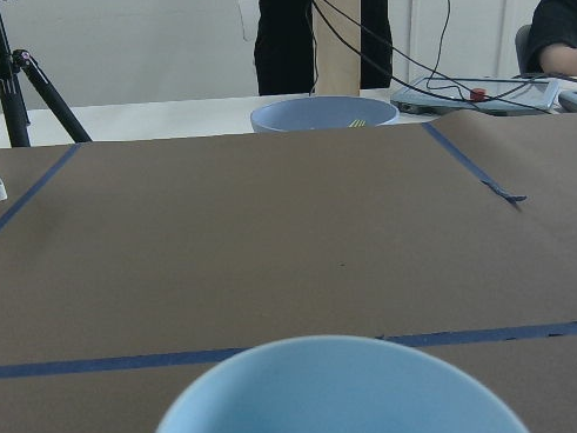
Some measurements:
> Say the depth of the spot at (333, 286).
The depth is 0.328 metres.
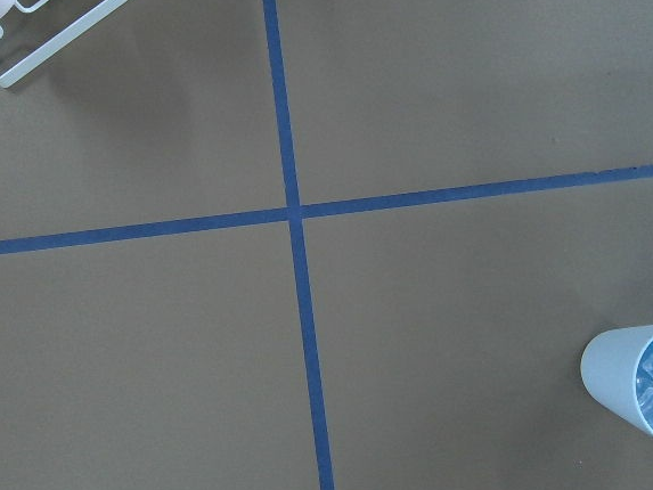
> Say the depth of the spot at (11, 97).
The depth is 0.397 metres.
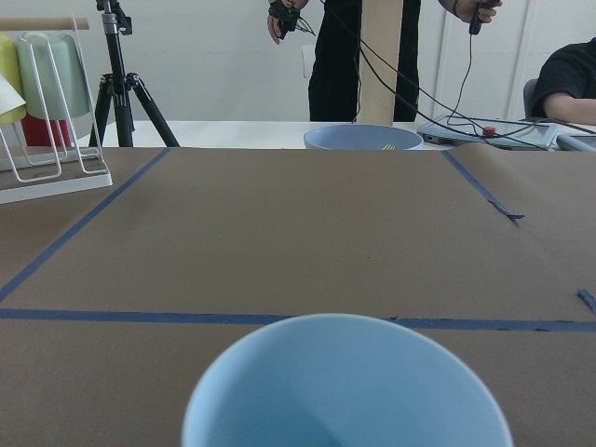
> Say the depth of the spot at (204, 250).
The depth is 0.358 metres.
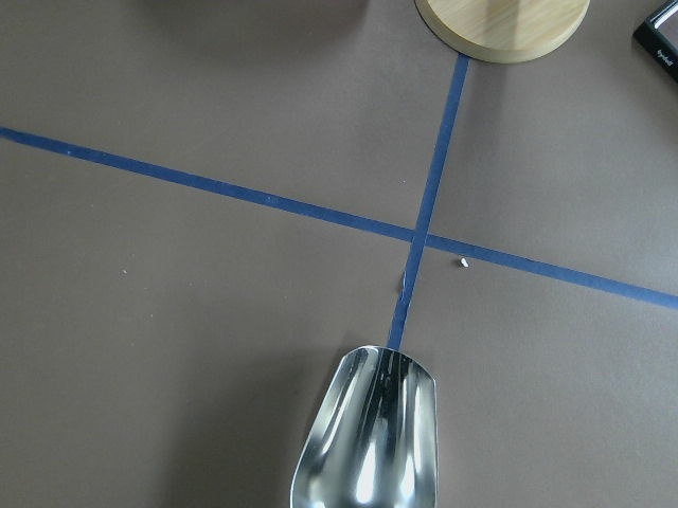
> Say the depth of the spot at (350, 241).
The depth is 0.384 metres.
